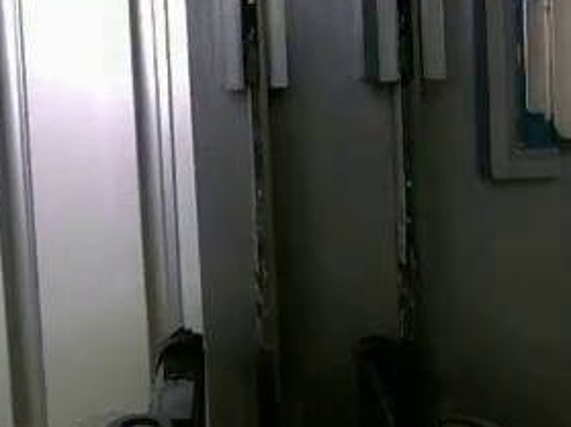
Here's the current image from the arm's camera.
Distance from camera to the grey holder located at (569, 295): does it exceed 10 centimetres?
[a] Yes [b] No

[a]

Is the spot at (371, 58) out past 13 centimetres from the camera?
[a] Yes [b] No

[a]

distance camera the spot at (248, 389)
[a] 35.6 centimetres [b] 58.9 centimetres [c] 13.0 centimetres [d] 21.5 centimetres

[d]

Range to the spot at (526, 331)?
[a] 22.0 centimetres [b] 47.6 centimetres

[a]

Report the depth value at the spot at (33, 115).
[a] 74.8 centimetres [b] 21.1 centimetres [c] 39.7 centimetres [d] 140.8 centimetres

[b]

